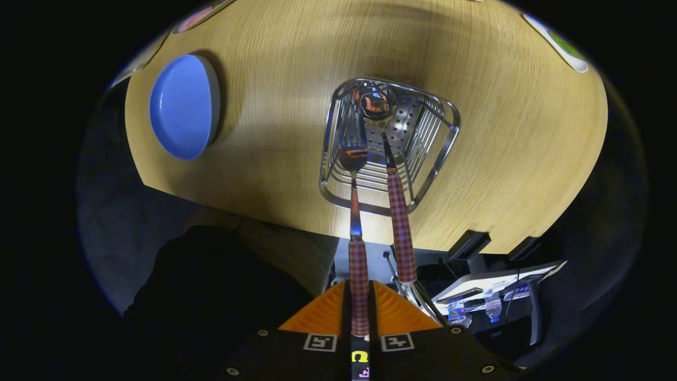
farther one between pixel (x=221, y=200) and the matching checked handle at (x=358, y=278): Pixel (x=221, y=200)
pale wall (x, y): Pale wall not visible
